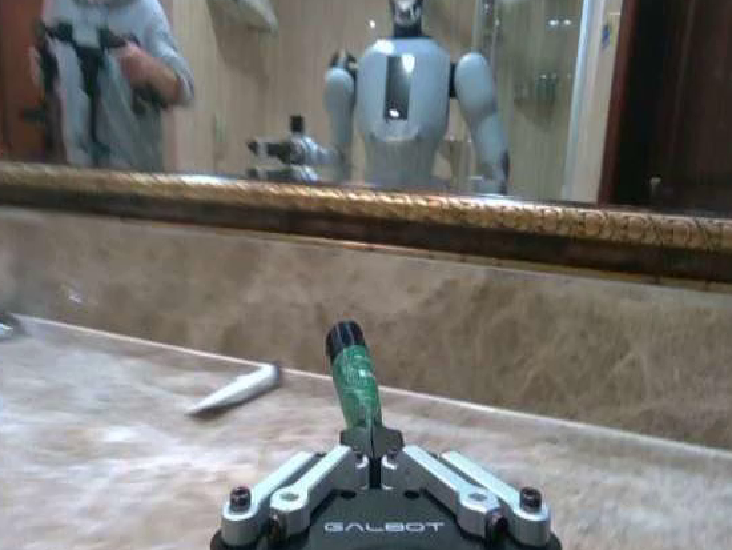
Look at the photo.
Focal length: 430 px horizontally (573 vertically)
Depth reading at the small green bottle near (353, 373)?
[a] 22.1 centimeters
[b] 63.2 centimeters
[c] 13.1 centimeters
[d] 37.4 centimeters
[a] 22.1 centimeters
From where the camera sits, does the surface at (506, 450) lie nearer than the surface at (389, 248)?
[a] No
[b] Yes
[b] Yes
What's the camera depth reading for the surface at (543, 155)?
[a] 401.7 centimeters
[b] 246.5 centimeters
[b] 246.5 centimeters
Give the range difference of the surface at (671, 69) relative to the surface at (133, 203).
[a] 61.1 centimeters
[b] 227.0 centimeters
[c] 146.6 centimeters
[d] 94.6 centimeters
[a] 61.1 centimeters
what is distance of the surface at (316, 334) to the camera
[a] 53.7 centimeters
[b] 30.2 centimeters
[a] 53.7 centimeters
Report the point-to-point distance between the small green bottle near (353, 373) and the surface at (316, 334).
[a] 32.1 centimeters
[b] 20.0 centimeters
[c] 12.5 centimeters
[d] 7.8 centimeters
[a] 32.1 centimeters
does the camera sit more than 570 centimeters from the surface at (318, 45)
[a] Yes
[b] No
[b] No
Estimate the distance that separates the surface at (671, 69) and the surface at (133, 203).
[a] 131.6 centimeters
[b] 199.7 centimeters
[a] 131.6 centimeters
